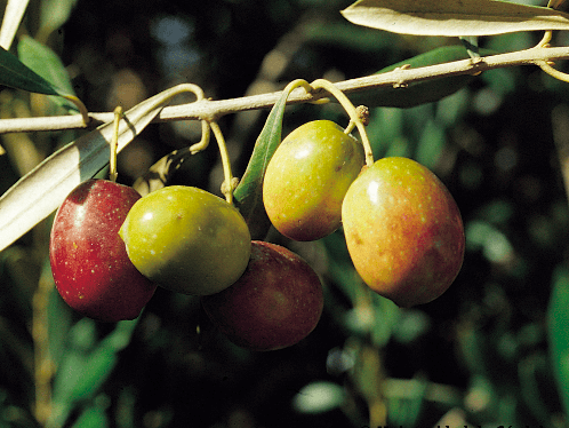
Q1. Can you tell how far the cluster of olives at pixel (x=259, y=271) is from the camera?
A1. 0.134m

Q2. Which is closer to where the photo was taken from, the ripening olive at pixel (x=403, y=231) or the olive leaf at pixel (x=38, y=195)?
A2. The ripening olive

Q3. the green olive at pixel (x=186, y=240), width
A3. 0.017m

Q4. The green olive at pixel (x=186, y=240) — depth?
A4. 0.123m

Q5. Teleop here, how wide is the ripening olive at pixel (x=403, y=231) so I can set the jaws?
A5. 0.018m

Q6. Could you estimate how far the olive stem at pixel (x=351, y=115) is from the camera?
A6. 0.130m

